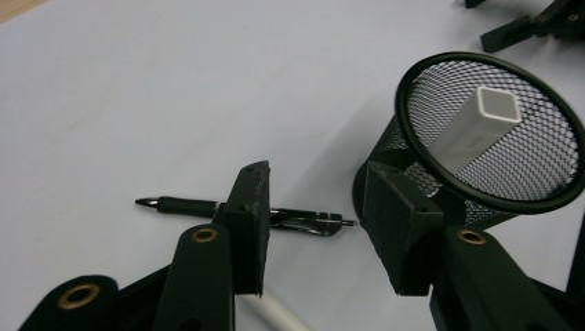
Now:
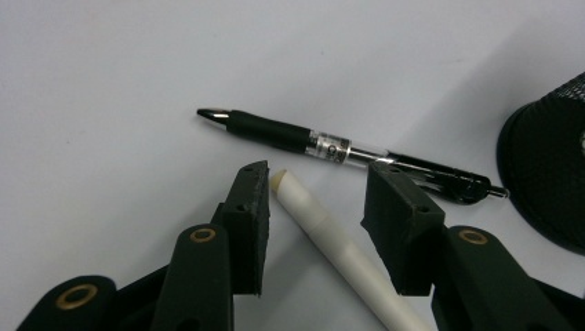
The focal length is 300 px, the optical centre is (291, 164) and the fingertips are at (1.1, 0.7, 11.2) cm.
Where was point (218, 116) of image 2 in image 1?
[151, 203]
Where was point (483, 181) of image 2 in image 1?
[338, 217]
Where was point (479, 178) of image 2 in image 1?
[335, 216]
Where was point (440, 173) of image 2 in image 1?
[307, 217]
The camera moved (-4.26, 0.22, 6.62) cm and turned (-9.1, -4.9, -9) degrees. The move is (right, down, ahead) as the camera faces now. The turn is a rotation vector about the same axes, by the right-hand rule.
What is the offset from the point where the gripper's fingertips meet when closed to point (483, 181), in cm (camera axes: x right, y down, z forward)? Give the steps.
In image 1: (338, 217)
Lens distortion: small
Without the rotation = (338, 217) rotated by (9.1, 4.9, 9) degrees = (358, 178)
Shift in x = 358 - 483 = -125 px
Pixels from centre = 358 - 291 = 67 px
Depth = (focal length * move right - pixels from centre * move ahead) / shift = (300 * (-4.26) - 67 * 6.62) / (-125) = (-1278 - 443.54) / (-125) = -1721.54 / (-125) = 13.8 cm
Right of the camera ~ 9.0 cm
Down from the camera ~ 0.8 cm
From the fingertips = (right, down, depth) - fingertips = (9.0, 0.8, 13.8) - (1.1, 0.7, 11.2) = (7.9, 0.1, 2.6) cm
Is that point where the fingertips would close? no
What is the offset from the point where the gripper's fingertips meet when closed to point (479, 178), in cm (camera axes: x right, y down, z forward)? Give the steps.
In image 1: (335, 216)
Lens distortion: small
Without the rotation = (335, 216) rotated by (9.1, 4.9, 9) degrees = (356, 177)
Shift in x = 356 - 479 = -123 px
Pixels from centre = 356 - 291 = 65 px
Depth = (focal length * move right - pixels from centre * move ahead) / shift = (300 * (-4.26) - 65 * 6.62) / (-123) = (-1278 - 430.3) / (-123) = -1708.3 / (-123) = 13.9 cm
Right of the camera = (x - centre x) * depth / focal length = (479 - 291) * 13.9 / 300 = 8.7 cm
Down from the camera = (y - centre y) * depth / focal length = (178 - 164) * 13.9 / 300 = 0.6 cm
From the fingertips = (right, down, depth) - fingertips = (8.7, 0.6, 13.9) - (1.1, 0.7, 11.2) = (7.6, -0.1, 2.7) cm
Is that point where the fingertips would close? no
